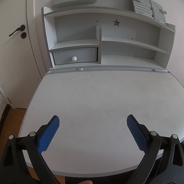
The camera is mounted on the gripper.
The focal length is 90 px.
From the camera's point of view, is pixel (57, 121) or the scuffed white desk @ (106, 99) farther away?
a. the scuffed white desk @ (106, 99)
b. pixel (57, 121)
a
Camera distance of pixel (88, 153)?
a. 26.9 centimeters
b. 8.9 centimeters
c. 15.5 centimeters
c
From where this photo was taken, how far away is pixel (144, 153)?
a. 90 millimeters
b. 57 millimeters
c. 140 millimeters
c
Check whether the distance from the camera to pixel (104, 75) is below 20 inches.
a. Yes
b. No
a
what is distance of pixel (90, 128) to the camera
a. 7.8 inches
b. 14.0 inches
a
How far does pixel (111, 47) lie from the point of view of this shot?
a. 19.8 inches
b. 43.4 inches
a
